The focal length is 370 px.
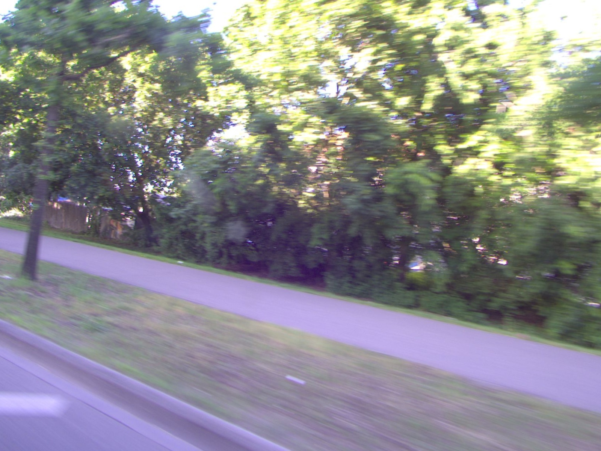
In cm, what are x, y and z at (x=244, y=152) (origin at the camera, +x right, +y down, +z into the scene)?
(-177, -221, 1170)

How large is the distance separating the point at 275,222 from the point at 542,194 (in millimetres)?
8559

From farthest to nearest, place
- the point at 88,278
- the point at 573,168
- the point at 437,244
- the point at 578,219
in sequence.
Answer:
the point at 437,244 > the point at 578,219 > the point at 573,168 > the point at 88,278

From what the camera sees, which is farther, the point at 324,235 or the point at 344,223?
the point at 344,223

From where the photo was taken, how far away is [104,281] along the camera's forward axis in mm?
7061

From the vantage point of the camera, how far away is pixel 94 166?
1450cm

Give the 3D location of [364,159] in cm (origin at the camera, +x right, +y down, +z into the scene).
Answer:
(159, -158, 946)

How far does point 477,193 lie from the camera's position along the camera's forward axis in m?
11.1

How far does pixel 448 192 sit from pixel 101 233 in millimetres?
22159

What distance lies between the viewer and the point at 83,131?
1415 cm

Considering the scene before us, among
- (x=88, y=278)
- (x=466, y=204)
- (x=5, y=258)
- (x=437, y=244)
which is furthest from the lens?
(x=437, y=244)

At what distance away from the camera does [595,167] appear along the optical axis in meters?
7.86

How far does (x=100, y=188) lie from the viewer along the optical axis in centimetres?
1393

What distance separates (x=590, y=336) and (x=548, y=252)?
79.0 inches

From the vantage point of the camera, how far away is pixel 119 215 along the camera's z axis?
52.1 feet

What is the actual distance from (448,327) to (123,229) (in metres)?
21.2

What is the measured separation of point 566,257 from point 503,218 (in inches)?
71.0

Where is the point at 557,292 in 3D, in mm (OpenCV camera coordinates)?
(6286, 1585, 9395)

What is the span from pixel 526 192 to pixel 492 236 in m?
1.46

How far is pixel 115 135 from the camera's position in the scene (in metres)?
14.7

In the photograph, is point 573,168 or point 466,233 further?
point 466,233

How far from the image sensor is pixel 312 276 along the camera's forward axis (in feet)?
51.8

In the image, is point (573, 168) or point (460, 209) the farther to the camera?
point (460, 209)
